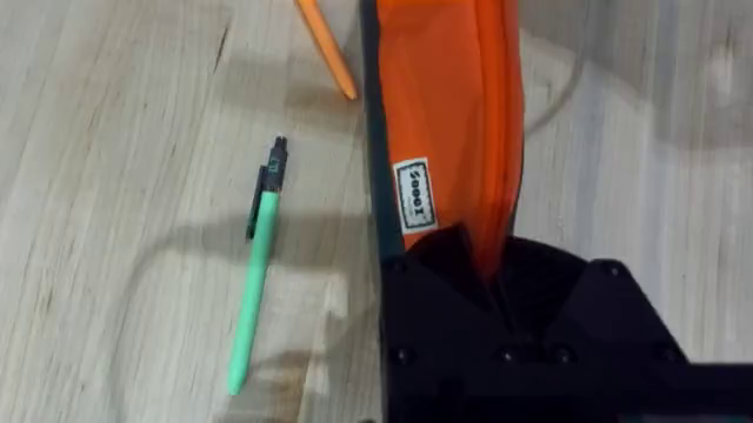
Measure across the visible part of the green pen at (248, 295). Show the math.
Physical size ≈ 14.7 cm
Endpoints: (231, 394), (277, 137)
Size in the image = √((277 − 231)² + (394 − 137)²) = 261 px
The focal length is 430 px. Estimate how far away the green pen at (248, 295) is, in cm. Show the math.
Distance = focal length × physical size ÷ size in the image = 430 × 14.7 ÷ 261 = 24.2 cm
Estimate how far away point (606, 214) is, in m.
0.276
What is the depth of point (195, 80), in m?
0.259
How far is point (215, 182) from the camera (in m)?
0.252
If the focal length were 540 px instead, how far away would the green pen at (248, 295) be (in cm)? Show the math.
Distance = focal length × physical size ÷ size in the image = 540 × 14.7 ÷ 261 = 30.4 cm
